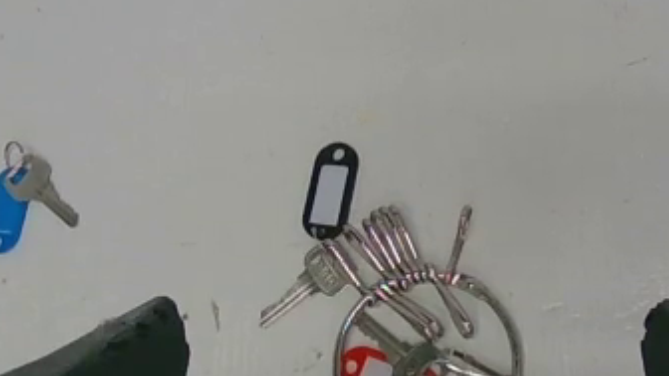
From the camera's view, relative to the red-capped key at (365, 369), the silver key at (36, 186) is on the left.
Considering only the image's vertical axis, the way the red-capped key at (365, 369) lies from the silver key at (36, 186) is down.
